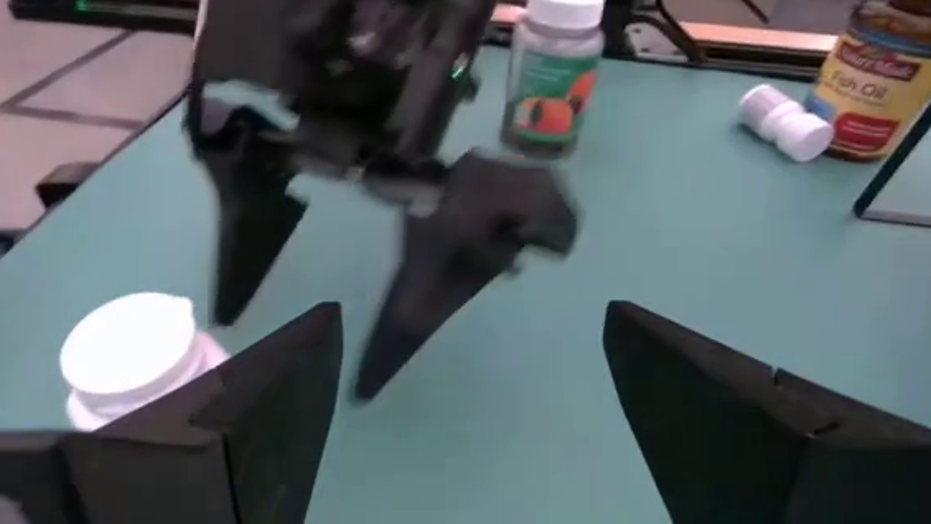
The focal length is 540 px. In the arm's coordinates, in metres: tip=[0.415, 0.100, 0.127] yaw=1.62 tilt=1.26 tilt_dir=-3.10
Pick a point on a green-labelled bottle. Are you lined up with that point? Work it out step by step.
Green-labelled bottle: at (554, 71)
Where the gripper would land, going straight down: below the image
Offset right in the image ~ 0.082 m
Offset up in the image ~ 0.274 m
Image right, in the arm's axes = (cos(yaw), sin(yaw)) = (cos(1.62), sin(1.62)) = (-0.049, 0.999)
Image up, in the arm's axes = (-sin(yaw), cos(yaw)) = (-0.999, -0.049)
Move = offset right * image right + offset up * image up = 0.082 * (-0.049, 0.999) + 0.274 * (-0.999, -0.049) = (-0.278, 0.068) m
Target = tip + move = (0.415, 0.100) + (-0.278, 0.068) = (0.137, 0.168) m
Length of the move = sqrt((-0.278)**2 + 0.068**2) = 0.286 m
Lined up (within 0.02 m)? 0.286 >= 0.02, so no
